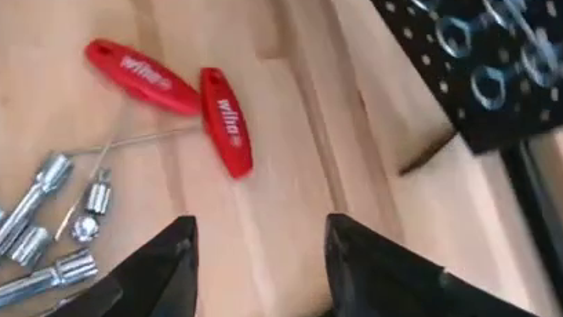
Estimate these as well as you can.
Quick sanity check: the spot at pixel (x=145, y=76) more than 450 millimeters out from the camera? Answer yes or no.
No.
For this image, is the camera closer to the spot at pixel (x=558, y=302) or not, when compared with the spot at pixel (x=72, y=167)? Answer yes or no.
No.
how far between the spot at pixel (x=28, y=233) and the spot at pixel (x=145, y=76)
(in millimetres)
~114 millimeters.
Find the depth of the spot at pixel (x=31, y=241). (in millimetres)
~213 millimeters.
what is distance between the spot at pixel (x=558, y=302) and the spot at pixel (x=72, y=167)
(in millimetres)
~417 millimeters.
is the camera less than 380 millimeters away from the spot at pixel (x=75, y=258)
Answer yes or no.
Yes.
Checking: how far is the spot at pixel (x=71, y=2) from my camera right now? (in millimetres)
~275 millimeters.
